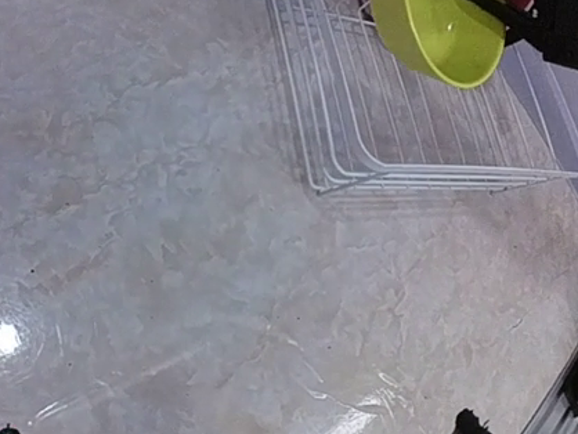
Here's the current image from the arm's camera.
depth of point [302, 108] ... 17.8 inches.
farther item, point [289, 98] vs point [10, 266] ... Point [289, 98].
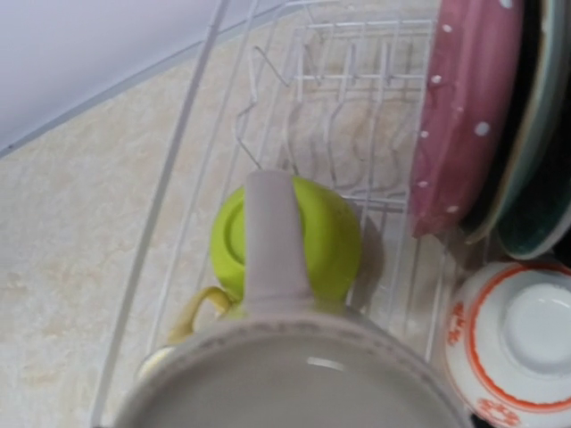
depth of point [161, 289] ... 16.1 inches.
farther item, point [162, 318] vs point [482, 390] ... Point [162, 318].
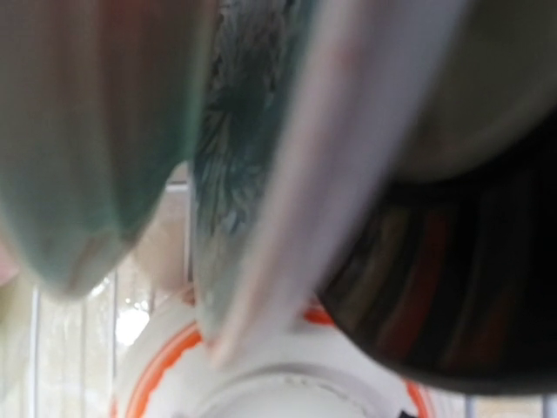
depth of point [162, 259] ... 7.0 inches.
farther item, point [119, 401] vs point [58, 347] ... Point [58, 347].
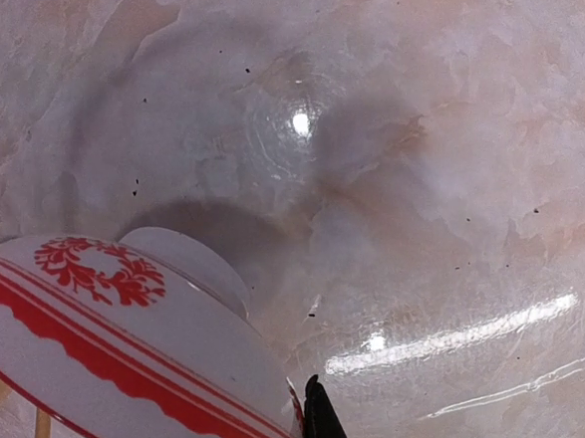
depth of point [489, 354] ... 5.4 inches.
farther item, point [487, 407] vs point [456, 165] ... Point [487, 407].
